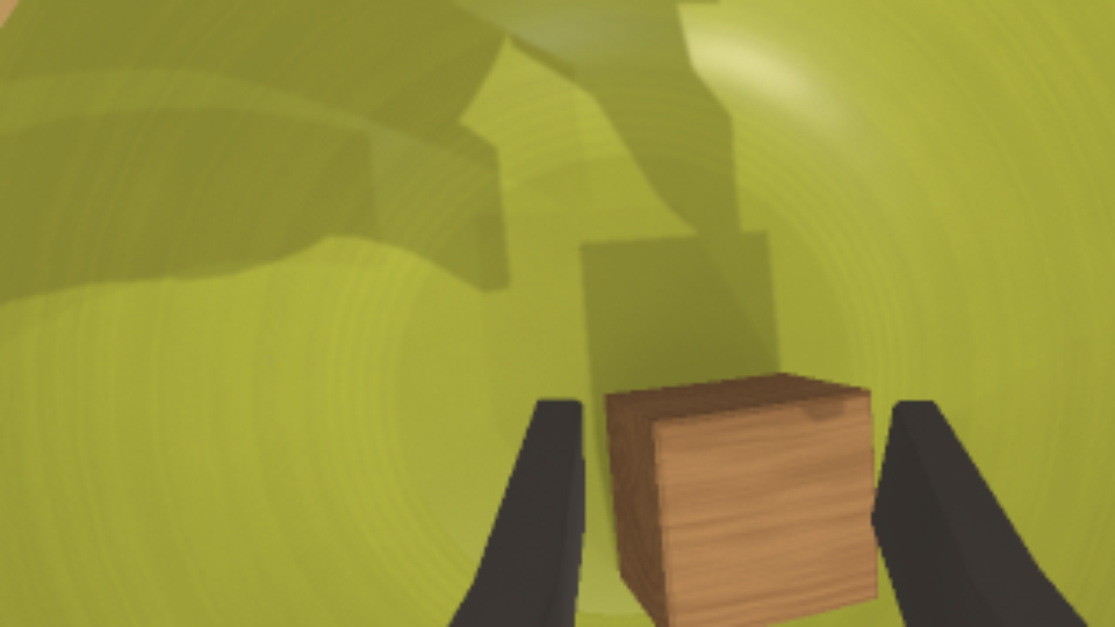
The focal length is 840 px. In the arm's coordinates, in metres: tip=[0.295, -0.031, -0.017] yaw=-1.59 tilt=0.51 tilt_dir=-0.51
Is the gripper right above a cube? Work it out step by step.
Cube: pixel (743, 503)
Where the gripper would land: (699, 448)
Gap right in the picture ≈ 0.007 m
Gap up in the picture ≈ -0.008 m
Picture right, in the arm's axes = (cos(yaw), sin(yaw)) = (cos(-1.59), sin(-1.59)) = (-0.019, -1.000)
Picture up, in the arm's axes = (-sin(yaw), cos(yaw)) = (1.000, -0.019)
Move = gap right · picture right + gap up · picture up = 0.007 · (-0.019, -1.000) + (-0.008) · (1.000, -0.019) = (-0.008, -0.007) m
New position = tip + move = (0.295, -0.031) + (-0.008, -0.007) = (0.287, -0.038) m
Length of the move = √((-0.008)² + (-0.007)²) = 0.011 m
Lined up (within 0.02 m)? 0.011 < 0.02, so yes
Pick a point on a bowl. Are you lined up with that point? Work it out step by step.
Bowl: pixel (569, 179)
Where the gripper would land: (699, 448)
Gap right in the picture ≈ -0.013 m
Gap up in the picture ≈ 0.039 m
Picture right, in the arm's axes = (cos(yaw), sin(yaw)) = (cos(-1.59), sin(-1.59)) = (-0.019, -1.000)
Picture up, in the arm's axes = (-sin(yaw), cos(yaw)) = (1.000, -0.019)
Move = gap right · picture right + gap up · picture up = -0.013 · (-0.019, -1.000) + 0.039 · (1.000, -0.019) = (0.039, 0.012) m
New position = tip + move = (0.295, -0.031) + (0.039, 0.012) = (0.334, -0.019) m
Length of the move = √(0.039² + 0.012²) = 0.041 m
Lined up (within 0.02 m)? 0.041 ≥ 0.02, so no
